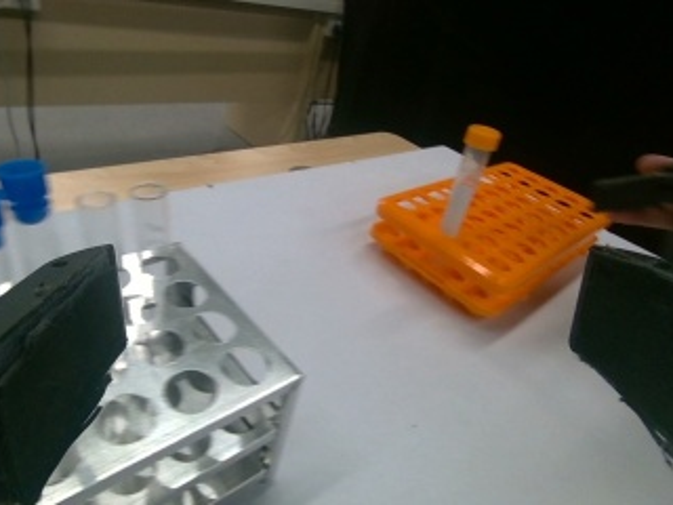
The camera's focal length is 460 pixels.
which one is more distant the spot at column 110, row 133 or the spot at column 545, row 270
Answer:
the spot at column 110, row 133
Is the spot at column 518, row 270 out past 57 centimeters from the camera?
Answer:
nope
Let me check the distance from the spot at column 434, row 268 to the spot at column 657, row 480.
Answer:
18.5 centimeters
